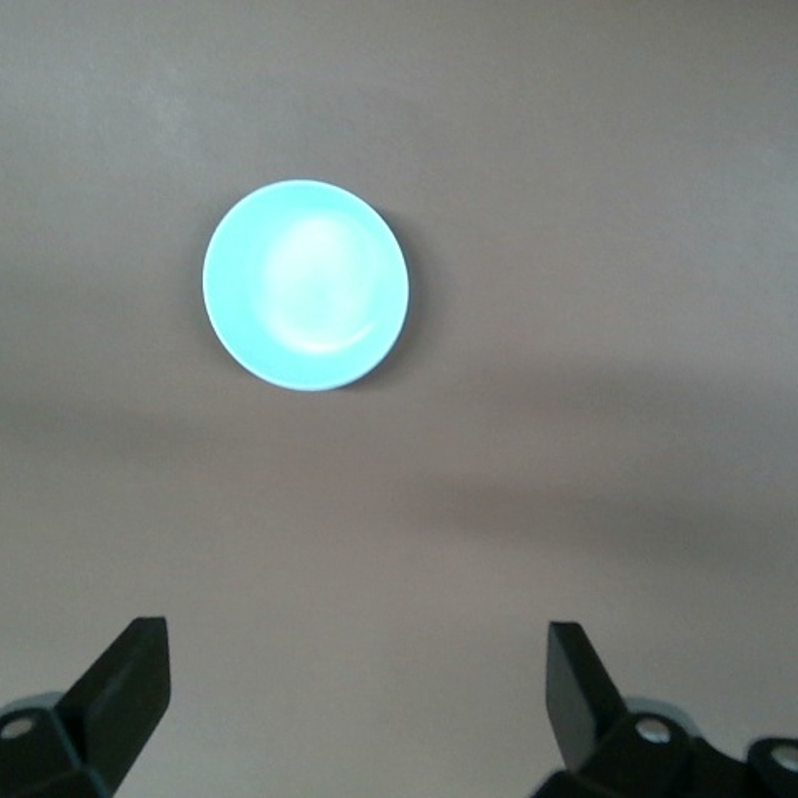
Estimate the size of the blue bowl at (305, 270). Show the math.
Real size ≈ 12.2 cm
Edges: (305, 180), (305, 389)
Apparent size = 389 - 180 = 209 px
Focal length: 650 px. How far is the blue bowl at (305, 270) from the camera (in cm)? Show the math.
Distance = focal length × real size / apparent size = 650 × 12.2 / 209 = 37.9 cm
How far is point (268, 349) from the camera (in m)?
0.40
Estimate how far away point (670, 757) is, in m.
0.10
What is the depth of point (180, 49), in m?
0.38
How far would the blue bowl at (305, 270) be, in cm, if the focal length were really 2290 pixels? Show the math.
Distance = focal length × real size / apparent size = 2290 × 12.2 / 209 = 133.7 cm
